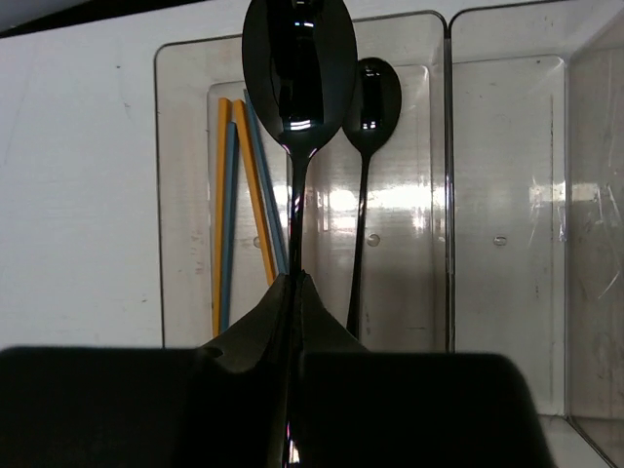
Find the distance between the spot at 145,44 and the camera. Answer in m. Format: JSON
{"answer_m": 0.281}
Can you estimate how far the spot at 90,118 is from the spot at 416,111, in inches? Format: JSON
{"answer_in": 9.6}
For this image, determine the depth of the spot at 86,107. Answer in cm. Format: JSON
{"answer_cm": 29.3}
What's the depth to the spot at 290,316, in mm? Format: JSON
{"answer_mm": 102}
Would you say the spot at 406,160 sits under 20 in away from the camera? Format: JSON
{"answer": true}
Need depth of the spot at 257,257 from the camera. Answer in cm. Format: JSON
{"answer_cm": 26.9}
